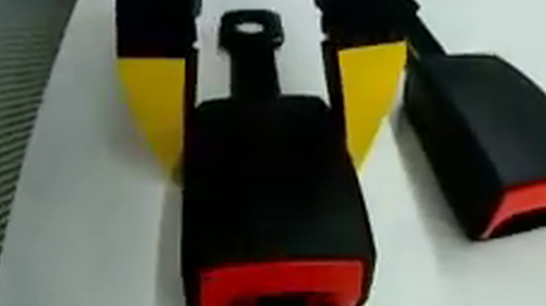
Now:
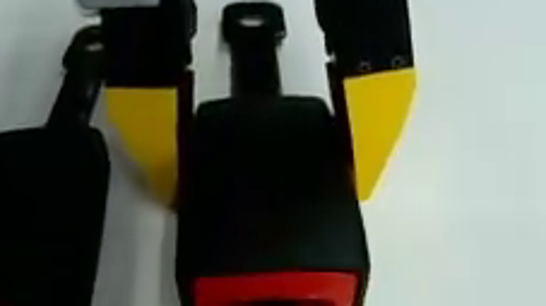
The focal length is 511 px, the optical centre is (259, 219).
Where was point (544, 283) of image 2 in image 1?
out of view
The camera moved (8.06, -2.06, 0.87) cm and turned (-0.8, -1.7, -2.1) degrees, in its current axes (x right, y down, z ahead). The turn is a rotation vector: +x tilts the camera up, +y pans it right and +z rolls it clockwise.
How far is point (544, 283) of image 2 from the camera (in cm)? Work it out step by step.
Match in image 1: out of view, so can't triangulate
Estimated depth: about 16.4 cm
